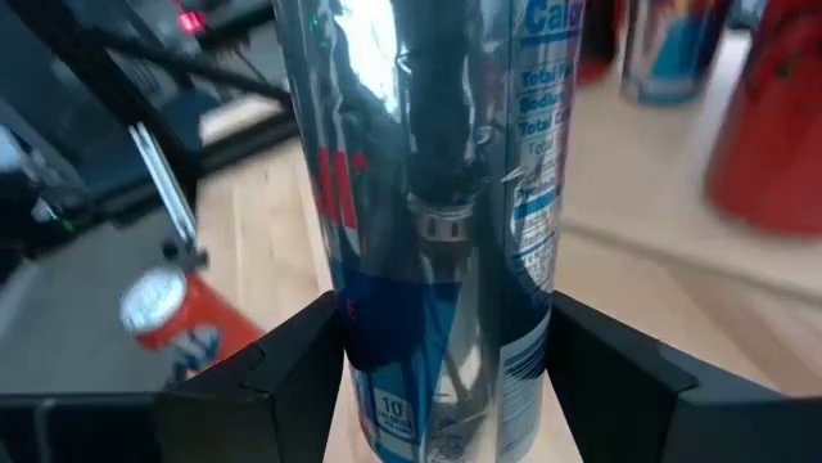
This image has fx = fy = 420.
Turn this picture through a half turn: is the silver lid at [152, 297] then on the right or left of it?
right
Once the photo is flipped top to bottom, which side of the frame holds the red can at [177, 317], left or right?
left
